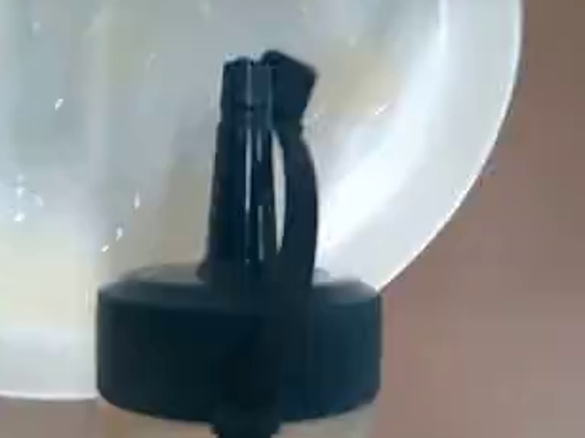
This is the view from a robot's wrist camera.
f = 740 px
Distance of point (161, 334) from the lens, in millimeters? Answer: Approx. 105 mm
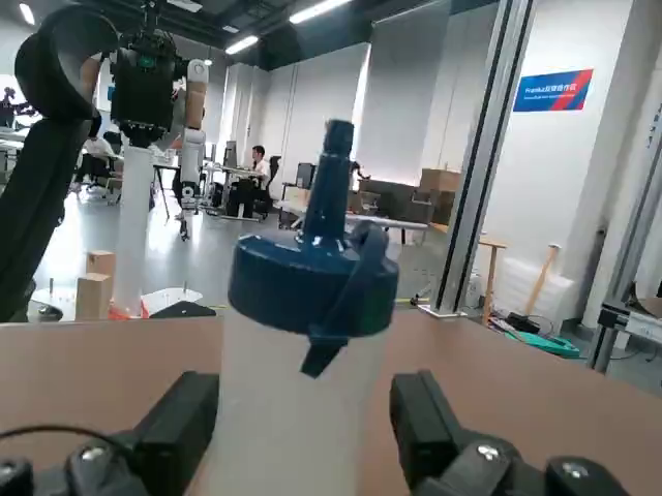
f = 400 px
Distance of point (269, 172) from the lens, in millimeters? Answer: Approx. 6315 mm
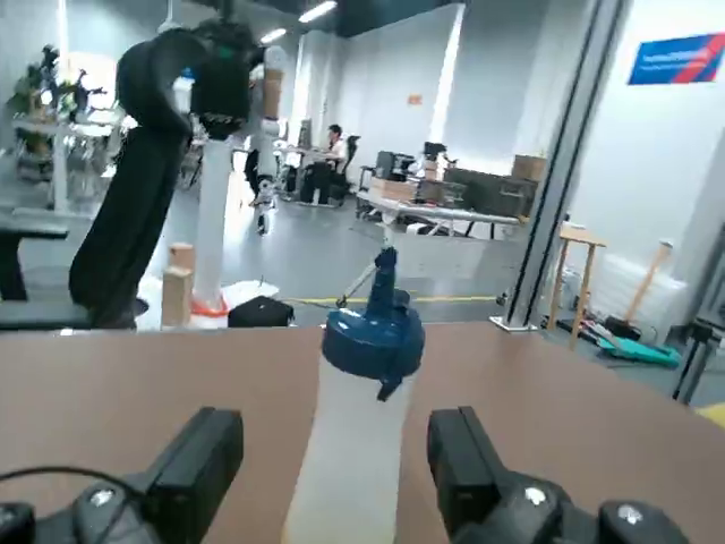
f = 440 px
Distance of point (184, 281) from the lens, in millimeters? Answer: Approx. 1793 mm
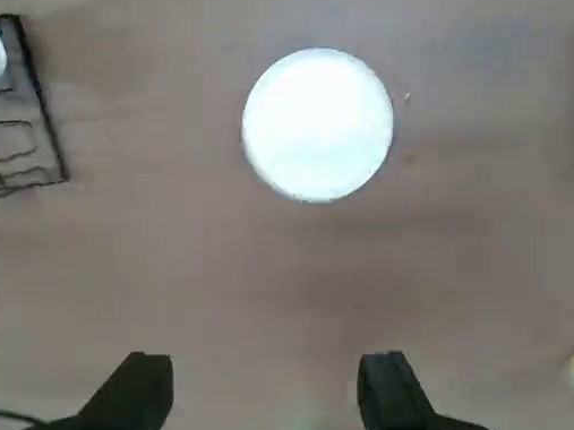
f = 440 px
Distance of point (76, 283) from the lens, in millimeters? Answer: Approx. 702 mm
